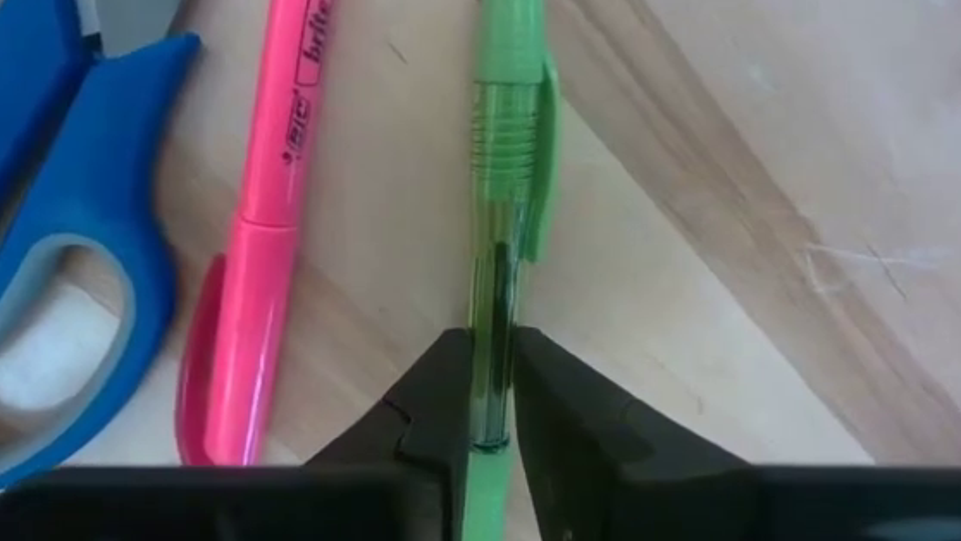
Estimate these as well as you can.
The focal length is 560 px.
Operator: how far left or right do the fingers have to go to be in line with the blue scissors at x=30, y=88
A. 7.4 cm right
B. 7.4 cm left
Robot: B
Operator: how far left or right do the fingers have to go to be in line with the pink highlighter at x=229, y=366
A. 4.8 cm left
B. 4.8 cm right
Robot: A
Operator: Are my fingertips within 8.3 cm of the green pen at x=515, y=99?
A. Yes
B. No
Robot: A
